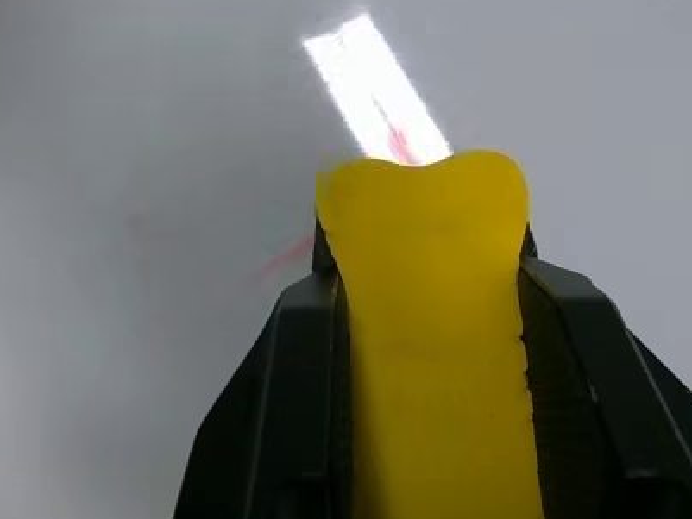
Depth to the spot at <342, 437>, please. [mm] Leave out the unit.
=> 68
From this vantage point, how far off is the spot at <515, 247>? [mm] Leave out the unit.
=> 96
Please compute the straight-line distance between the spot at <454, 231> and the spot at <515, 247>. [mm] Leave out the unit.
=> 9
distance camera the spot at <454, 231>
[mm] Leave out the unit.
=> 96
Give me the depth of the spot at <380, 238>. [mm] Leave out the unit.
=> 95
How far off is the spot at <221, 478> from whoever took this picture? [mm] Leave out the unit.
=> 63
